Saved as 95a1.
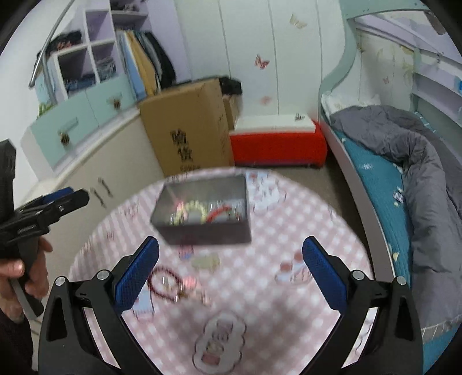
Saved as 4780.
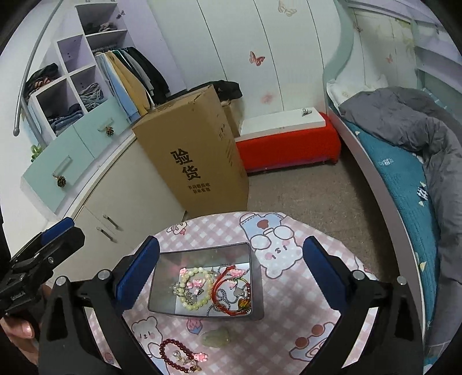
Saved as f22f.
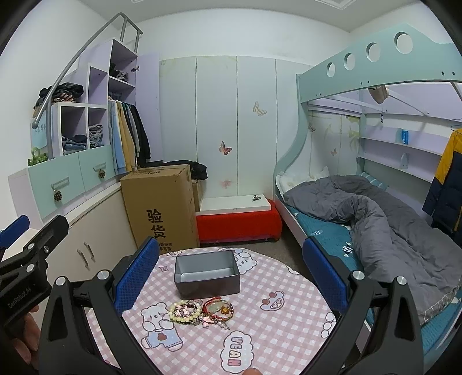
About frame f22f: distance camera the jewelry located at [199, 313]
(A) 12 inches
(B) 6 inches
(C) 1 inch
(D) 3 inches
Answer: (A)
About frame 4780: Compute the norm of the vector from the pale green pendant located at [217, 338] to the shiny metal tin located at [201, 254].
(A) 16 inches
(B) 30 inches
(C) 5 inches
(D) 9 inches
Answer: (C)
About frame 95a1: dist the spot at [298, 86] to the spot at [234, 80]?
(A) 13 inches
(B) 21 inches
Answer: (B)
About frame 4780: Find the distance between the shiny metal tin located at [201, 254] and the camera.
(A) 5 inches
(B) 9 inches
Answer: (B)
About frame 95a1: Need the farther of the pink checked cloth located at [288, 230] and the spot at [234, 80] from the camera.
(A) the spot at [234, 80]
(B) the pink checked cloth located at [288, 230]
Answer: (A)
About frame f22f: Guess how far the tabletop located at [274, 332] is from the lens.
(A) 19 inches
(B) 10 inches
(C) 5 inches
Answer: (B)
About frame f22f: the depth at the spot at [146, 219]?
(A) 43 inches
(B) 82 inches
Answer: (A)
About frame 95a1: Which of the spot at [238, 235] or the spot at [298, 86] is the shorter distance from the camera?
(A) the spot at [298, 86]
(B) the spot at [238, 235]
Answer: (B)
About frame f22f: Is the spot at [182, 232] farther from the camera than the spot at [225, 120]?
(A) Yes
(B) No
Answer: (B)
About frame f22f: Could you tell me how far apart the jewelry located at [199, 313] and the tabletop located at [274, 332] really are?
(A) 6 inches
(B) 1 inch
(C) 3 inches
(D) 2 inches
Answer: (A)
